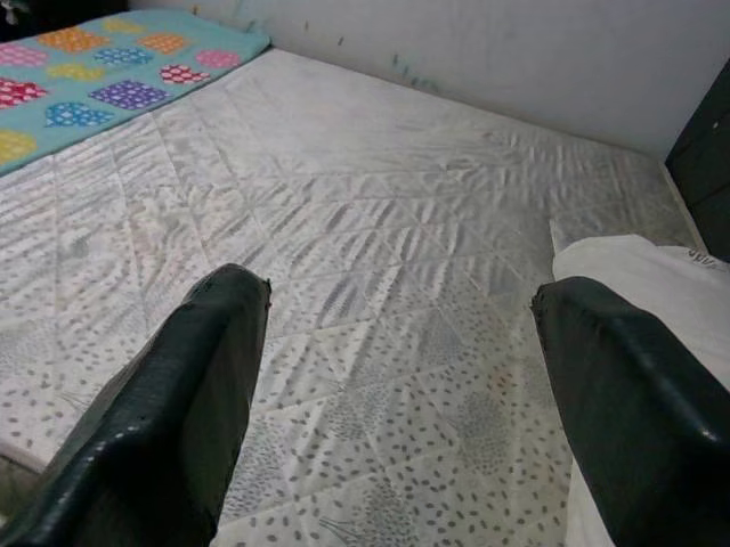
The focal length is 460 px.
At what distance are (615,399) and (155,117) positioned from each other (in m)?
1.065

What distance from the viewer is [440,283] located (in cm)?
72.1

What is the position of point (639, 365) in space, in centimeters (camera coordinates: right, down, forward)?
(4.0, 1.4, 6.7)

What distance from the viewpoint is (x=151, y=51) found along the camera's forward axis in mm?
1211

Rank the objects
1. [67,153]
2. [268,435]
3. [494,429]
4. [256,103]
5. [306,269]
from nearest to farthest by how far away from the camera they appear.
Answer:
[268,435] → [494,429] → [306,269] → [67,153] → [256,103]

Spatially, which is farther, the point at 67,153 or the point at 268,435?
the point at 67,153

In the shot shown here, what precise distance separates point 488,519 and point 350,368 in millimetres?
216

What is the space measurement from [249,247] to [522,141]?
0.828m

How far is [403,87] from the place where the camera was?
1.363 meters

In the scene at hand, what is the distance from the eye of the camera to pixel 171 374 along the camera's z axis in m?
0.061

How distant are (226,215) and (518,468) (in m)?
0.553

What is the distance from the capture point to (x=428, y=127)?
3.852ft

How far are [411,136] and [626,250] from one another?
23.30 inches

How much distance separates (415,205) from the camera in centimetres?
87.4

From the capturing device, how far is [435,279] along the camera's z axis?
0.723 metres

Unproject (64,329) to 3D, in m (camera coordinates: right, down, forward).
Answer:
(-0.345, 0.067, 0.533)

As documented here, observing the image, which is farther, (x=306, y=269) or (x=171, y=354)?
(x=306, y=269)

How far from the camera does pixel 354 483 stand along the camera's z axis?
45.9 cm

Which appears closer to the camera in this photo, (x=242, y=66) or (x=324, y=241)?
(x=324, y=241)

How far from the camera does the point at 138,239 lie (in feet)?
2.207

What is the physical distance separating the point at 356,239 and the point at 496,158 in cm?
51.3

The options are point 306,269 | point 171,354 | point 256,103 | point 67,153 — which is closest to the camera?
point 171,354

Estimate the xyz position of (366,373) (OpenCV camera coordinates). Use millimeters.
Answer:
(2, 123, 564)
